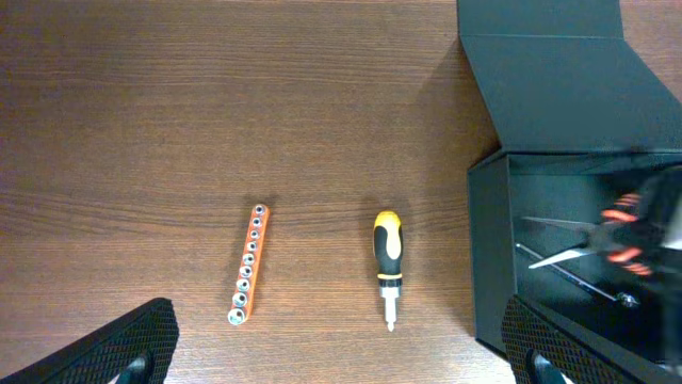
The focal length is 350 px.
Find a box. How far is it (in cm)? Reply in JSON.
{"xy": [586, 111], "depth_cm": 33.8}
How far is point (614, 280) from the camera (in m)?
0.370
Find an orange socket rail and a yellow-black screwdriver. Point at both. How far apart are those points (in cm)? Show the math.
Orange socket rail: pixel (252, 255), depth ≈ 35.0 cm
Yellow-black screwdriver: pixel (387, 223), depth ≈ 34.6 cm
Difference in the image plane ≈ 14.0 cm
Depth difference = 35.0 - 34.6 = 0.4 cm
Straight-line distance = √(difference in the image plane² + depth difference²) = √(14.0² + 0.4²) = 14.0 cm
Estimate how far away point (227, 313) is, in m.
0.356
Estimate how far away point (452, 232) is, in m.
0.376
